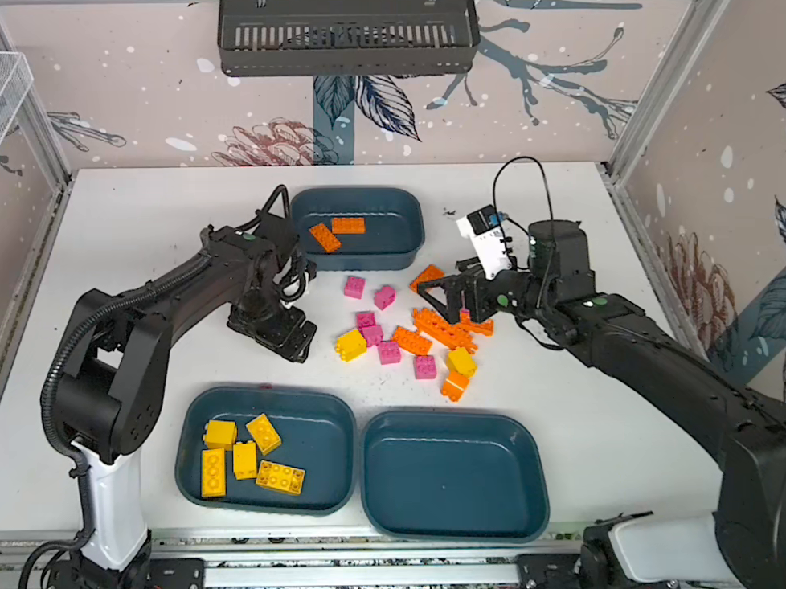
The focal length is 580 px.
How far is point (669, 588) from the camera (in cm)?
73.7
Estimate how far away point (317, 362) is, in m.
0.965
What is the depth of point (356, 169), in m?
1.278
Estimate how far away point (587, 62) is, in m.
1.110
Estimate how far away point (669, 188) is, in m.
1.142
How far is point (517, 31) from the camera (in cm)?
106.6
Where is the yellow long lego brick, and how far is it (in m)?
(213, 461), 0.849 m
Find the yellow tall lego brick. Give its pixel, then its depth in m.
(245, 453), 0.839 m
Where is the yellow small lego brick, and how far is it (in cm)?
(462, 361), 94.2 cm
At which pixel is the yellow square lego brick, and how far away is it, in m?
(353, 346), 0.958 m
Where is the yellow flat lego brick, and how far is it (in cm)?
(260, 429), 87.4 cm
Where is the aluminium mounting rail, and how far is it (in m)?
(273, 582), 0.761 m
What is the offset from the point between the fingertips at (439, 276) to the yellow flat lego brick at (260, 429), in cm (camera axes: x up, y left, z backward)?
-22.9, 26.6, -0.5
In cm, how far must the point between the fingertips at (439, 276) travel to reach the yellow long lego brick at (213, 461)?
42.7
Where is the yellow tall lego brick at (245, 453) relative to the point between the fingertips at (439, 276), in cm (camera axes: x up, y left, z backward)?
-25.1, 28.5, 3.0
